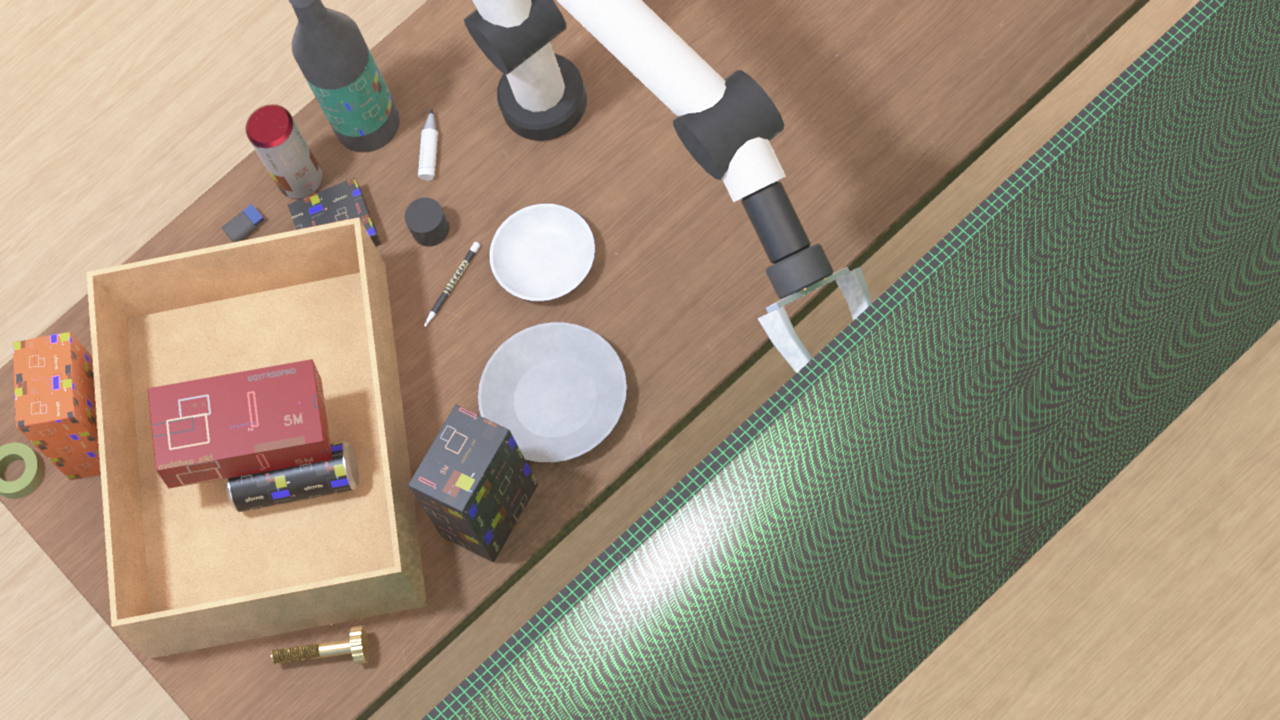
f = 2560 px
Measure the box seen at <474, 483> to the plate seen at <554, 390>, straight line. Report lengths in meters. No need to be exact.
0.2 meters.
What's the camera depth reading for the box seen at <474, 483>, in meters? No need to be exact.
2.5 meters.
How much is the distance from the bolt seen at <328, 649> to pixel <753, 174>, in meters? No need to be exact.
0.7 meters.
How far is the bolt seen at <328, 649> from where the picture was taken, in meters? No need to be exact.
2.6 meters.
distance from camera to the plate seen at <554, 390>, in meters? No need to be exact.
2.7 meters.
